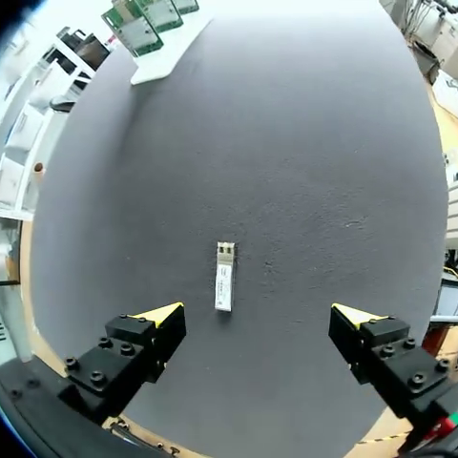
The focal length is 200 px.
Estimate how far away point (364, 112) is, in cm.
16.4
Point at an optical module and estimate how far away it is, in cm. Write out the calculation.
Location: (225, 277)
Opposite edges: (223, 311), (226, 241)
Span in the image = √((226 - 223)² + (311 - 241)²) = 70 px
True span ≈ 5.8 cm
Depth = focal length · true span / span in the image = 200 · 5.8 / 70 = 16.6 cm
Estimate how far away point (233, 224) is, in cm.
16.8
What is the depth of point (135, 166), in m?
0.187
